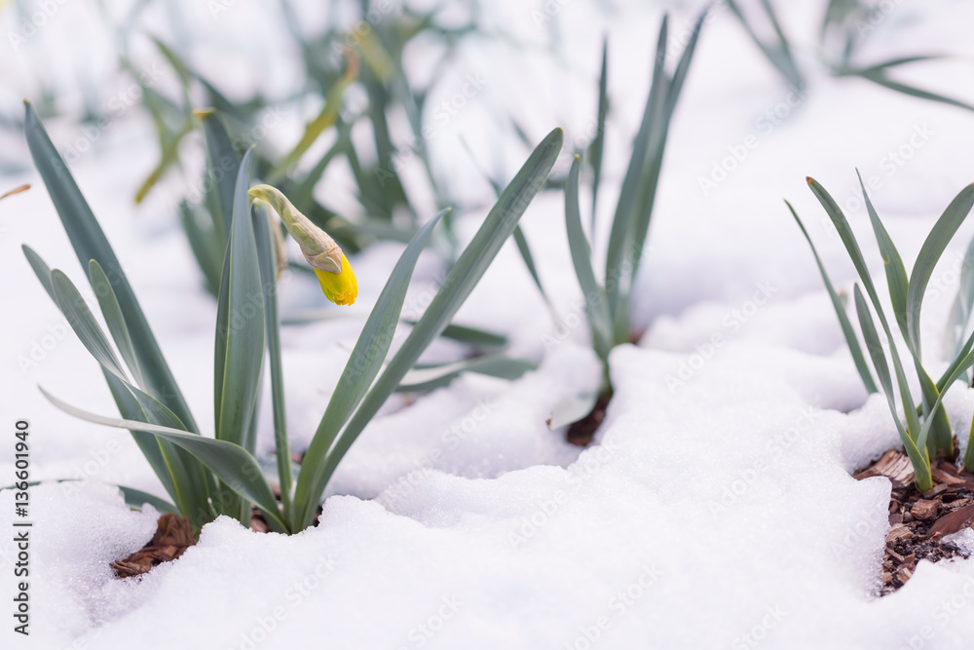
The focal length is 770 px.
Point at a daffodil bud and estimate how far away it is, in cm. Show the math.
Location: (314, 247)
Endpoints: (263, 185), (355, 300)
Span in pixels = √((355 − 263)² + (300 − 185)²) = 147 px
Real span ≈ 6.8 cm
Distance = focal length × real span ÷ span in pixels = 770 × 6.8 ÷ 147 = 35.6 cm
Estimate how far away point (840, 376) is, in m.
0.480
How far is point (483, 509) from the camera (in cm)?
41.2
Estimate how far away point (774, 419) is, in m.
0.444
